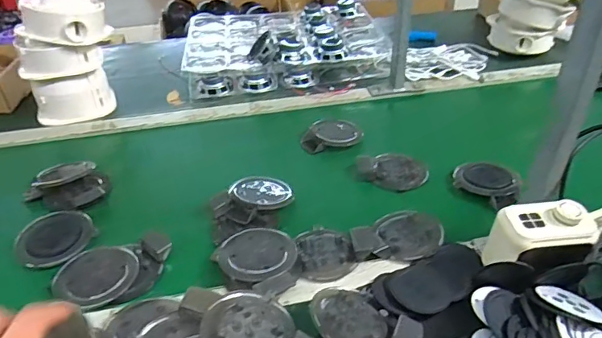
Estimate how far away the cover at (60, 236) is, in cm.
56.7
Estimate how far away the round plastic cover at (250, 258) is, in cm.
52.9
